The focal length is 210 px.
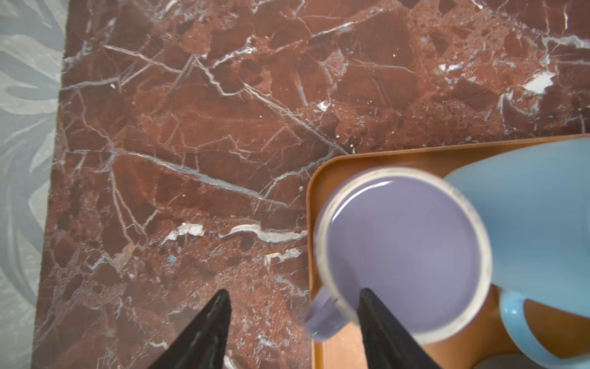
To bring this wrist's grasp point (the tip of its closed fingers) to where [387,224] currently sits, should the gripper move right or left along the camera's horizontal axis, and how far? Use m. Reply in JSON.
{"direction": "right", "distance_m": 0.045}

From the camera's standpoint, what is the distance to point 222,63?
9.38 inches

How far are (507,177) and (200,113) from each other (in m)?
0.263

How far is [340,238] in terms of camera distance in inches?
4.04

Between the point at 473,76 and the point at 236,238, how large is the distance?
0.256 metres

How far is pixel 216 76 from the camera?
0.238 m

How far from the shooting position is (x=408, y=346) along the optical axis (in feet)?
0.204

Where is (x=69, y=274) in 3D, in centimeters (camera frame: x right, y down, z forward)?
(-27.8, 10.5, 25.5)

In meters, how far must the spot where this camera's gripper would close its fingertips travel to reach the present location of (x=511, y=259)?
0.103

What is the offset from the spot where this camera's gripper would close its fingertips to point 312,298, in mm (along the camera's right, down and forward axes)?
(16, 42, 85)

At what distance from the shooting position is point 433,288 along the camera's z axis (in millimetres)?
91

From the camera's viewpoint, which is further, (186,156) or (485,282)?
(186,156)

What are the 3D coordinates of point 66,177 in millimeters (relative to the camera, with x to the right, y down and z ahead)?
(-303, -8, 275)

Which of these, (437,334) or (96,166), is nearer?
(437,334)

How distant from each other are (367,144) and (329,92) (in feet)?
0.201

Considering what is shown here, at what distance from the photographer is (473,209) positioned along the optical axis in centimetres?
9.1

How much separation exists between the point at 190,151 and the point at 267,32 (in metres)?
0.151

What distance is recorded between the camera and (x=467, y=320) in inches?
3.39

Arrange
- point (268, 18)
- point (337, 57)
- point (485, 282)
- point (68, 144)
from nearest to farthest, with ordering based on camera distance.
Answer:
point (485, 282)
point (337, 57)
point (268, 18)
point (68, 144)

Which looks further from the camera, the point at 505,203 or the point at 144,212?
the point at 144,212

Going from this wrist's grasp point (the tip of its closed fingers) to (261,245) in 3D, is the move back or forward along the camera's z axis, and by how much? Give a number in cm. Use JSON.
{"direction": "forward", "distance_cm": 11.0}

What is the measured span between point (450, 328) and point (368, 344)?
0.037 metres

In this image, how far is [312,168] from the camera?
0.201 metres

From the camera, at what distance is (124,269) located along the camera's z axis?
238 millimetres

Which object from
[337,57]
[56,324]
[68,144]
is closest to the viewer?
[337,57]

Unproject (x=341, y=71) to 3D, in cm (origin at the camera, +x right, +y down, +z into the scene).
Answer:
(4.7, -10.4, 20.5)

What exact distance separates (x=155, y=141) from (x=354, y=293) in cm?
26.4
